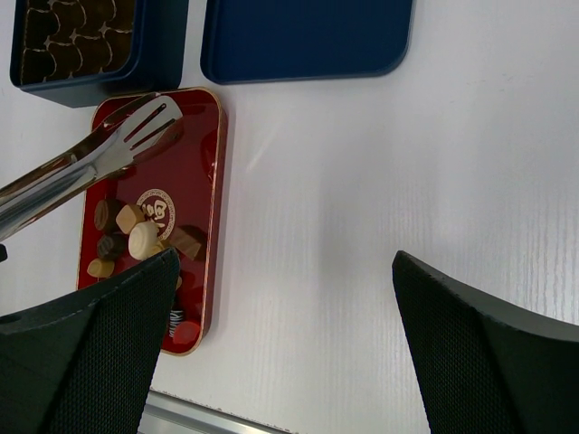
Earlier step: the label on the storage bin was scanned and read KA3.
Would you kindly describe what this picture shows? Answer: A pale table holds a red tray of small brown and cream pieces, a dark blue container with compartments and a flat dark blue item, with metal tongs reaching in from the left and dark gripper fingers at the bottom.
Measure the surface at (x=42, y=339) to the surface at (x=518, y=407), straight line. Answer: roughly 3.7 inches
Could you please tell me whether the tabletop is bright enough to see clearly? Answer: Yes, the tabletop is well lit and easy to see.
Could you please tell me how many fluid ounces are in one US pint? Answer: 16 fluid ounces
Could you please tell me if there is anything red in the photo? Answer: Yes, there is.
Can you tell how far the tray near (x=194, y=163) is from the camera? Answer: Estimated at 13.1 inches.
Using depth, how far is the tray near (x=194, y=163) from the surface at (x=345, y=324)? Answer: 7.8 inches
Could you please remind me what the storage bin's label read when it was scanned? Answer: The storage bin's label read KA3.
